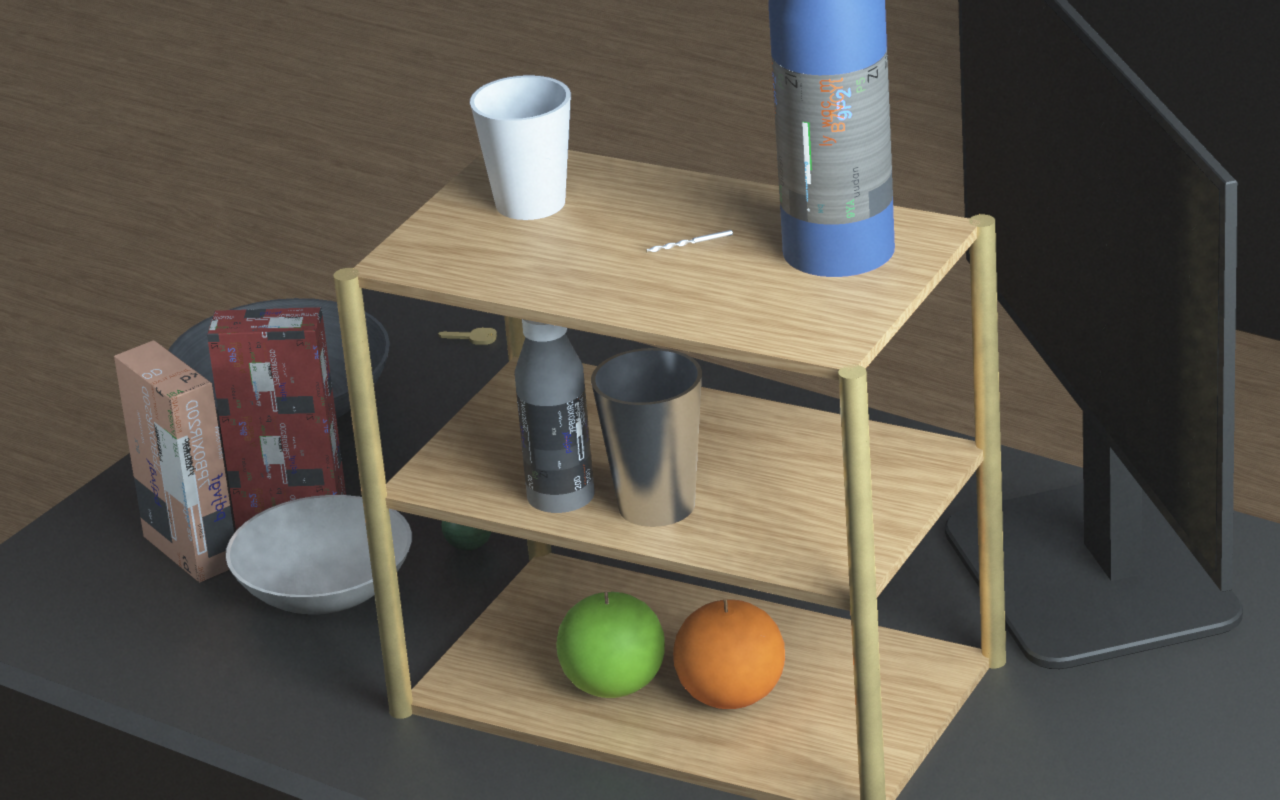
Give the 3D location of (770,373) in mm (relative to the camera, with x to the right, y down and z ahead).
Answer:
(170, -34, 4897)

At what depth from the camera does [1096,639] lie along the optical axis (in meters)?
2.757

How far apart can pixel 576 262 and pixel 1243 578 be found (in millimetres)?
609

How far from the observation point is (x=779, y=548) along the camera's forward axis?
2566 millimetres

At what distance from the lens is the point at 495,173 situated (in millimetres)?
2606

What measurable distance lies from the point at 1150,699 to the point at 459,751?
19.63 inches

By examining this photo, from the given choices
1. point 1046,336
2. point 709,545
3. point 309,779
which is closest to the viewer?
point 309,779

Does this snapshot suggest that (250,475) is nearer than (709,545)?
No

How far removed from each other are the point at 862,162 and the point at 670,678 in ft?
1.544

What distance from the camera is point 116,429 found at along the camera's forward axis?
4892 millimetres

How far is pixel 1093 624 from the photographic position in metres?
2.774

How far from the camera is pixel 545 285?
2.537 metres

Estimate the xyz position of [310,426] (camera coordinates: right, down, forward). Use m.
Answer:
(-0.255, 0.021, 2.914)

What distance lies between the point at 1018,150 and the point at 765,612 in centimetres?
39.9

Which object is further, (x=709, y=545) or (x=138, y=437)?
(x=138, y=437)

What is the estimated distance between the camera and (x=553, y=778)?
8.774 feet

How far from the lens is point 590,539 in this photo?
102.08 inches

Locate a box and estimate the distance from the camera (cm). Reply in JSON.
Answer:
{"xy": [176, 458], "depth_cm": 287.2}
